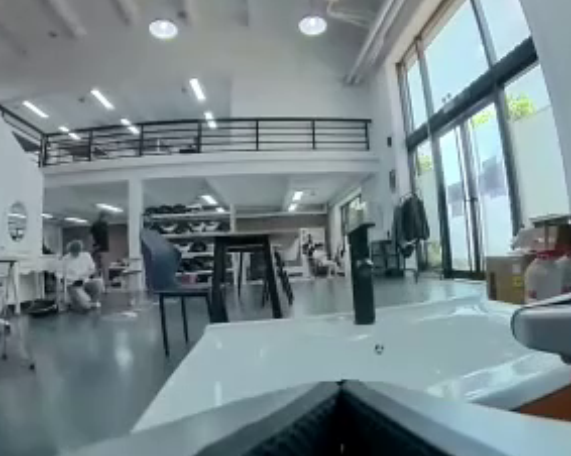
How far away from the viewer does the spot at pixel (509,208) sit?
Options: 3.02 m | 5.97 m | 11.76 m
3.02 m
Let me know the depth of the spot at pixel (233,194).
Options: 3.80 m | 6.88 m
6.88 m
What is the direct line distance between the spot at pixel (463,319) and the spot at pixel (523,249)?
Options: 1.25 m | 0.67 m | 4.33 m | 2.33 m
2.33 m
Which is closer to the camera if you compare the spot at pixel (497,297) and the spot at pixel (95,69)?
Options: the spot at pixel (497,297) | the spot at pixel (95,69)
the spot at pixel (497,297)
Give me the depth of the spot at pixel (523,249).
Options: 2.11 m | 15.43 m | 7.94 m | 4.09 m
2.11 m
